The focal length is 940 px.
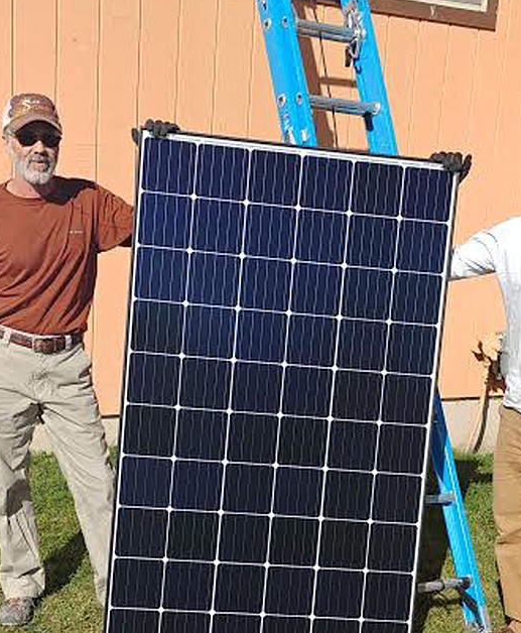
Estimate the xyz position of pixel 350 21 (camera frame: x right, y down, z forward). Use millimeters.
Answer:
(465, -1520, 4946)

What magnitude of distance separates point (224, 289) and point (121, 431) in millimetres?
697

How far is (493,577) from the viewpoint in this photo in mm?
5134

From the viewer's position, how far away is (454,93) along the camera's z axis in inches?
274

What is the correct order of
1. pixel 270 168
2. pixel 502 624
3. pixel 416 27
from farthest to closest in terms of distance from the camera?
pixel 416 27 → pixel 502 624 → pixel 270 168

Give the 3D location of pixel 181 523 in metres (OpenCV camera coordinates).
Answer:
(-0.32, 0.85, 3.87)

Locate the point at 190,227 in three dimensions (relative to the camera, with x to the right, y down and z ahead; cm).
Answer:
(-27, -35, 377)

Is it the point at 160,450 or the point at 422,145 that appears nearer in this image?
the point at 160,450

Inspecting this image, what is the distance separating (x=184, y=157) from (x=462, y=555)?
2.27m

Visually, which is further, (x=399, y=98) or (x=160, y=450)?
(x=399, y=98)

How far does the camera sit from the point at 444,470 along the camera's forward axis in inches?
177

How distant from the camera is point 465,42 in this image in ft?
22.7

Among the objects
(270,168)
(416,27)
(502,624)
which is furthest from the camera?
(416,27)

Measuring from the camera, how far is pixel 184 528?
388cm

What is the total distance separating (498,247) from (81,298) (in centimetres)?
184

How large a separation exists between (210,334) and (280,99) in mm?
1510

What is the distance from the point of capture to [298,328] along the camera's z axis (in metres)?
3.83

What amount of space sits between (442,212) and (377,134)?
1.06 m

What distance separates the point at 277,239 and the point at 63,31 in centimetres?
298

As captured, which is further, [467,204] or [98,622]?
[467,204]

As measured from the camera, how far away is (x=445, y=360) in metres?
7.33

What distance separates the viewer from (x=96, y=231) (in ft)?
13.7

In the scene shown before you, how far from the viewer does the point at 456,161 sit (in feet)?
12.6
